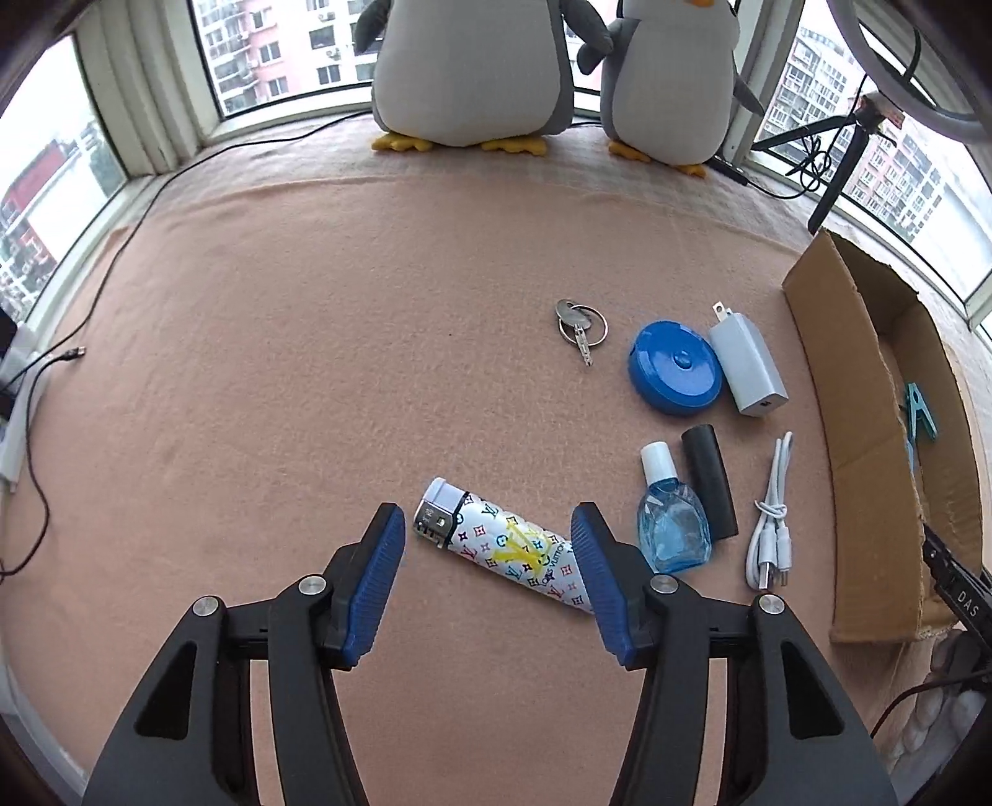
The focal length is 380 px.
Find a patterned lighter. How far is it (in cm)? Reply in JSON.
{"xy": [452, 519], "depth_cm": 13.1}
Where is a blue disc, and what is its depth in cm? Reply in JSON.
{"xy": [676, 373], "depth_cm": 15.9}
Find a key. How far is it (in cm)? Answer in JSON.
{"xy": [573, 317], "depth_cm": 18.3}
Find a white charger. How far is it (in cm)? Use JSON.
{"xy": [756, 384], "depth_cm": 14.4}
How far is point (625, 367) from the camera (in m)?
0.174
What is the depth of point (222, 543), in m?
0.132
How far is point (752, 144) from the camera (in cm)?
27.1
